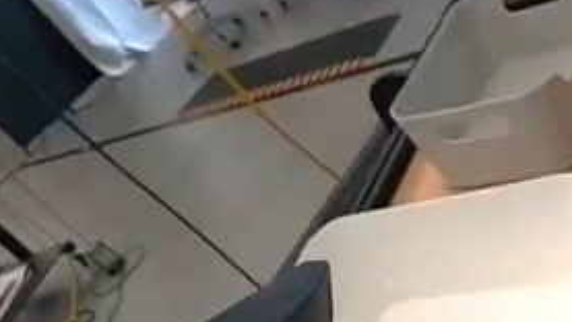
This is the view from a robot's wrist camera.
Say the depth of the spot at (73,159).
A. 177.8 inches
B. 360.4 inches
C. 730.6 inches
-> A. 177.8 inches
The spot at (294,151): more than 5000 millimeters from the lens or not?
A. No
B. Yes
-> A. No
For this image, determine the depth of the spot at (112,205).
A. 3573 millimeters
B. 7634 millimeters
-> A. 3573 millimeters
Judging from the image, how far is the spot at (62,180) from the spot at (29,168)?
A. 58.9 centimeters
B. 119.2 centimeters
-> A. 58.9 centimeters
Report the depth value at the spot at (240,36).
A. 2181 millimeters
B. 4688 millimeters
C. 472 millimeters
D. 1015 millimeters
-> B. 4688 millimeters
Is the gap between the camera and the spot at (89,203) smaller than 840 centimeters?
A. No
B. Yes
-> B. Yes
